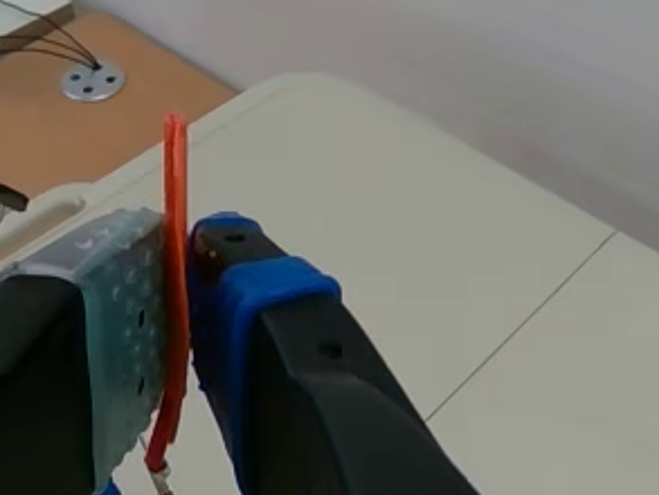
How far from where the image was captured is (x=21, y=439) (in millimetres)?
86

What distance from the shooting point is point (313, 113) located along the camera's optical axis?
640 millimetres

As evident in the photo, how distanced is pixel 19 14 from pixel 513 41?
25.78 inches

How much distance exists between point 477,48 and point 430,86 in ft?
0.238

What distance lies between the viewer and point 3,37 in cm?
103.8

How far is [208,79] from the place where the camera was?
1.012 m

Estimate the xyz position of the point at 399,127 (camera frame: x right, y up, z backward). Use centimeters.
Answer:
(4.9, 8.7, -63.5)

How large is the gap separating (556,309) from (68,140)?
1.966 ft

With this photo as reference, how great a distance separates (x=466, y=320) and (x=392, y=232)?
0.079 m

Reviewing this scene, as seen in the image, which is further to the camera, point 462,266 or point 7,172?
point 7,172

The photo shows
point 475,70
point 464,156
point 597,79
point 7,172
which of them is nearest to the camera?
point 464,156

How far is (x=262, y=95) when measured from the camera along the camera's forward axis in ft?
2.137

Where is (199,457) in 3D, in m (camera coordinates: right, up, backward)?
(-0.068, -0.109, -0.456)

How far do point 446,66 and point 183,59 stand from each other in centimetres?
38.1

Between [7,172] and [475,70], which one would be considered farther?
[7,172]

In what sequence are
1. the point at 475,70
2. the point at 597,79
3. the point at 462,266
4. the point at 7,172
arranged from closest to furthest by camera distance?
the point at 462,266 → the point at 597,79 → the point at 475,70 → the point at 7,172

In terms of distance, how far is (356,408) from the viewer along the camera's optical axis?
0.080 m

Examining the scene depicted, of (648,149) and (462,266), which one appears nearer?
(462,266)

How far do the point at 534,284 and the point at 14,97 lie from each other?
0.677 meters

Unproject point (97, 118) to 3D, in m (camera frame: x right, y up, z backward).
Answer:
(-0.257, 0.144, -0.960)

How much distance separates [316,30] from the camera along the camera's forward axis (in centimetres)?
86.7

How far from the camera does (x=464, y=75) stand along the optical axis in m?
0.773

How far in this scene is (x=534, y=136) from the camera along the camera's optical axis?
2.497 ft
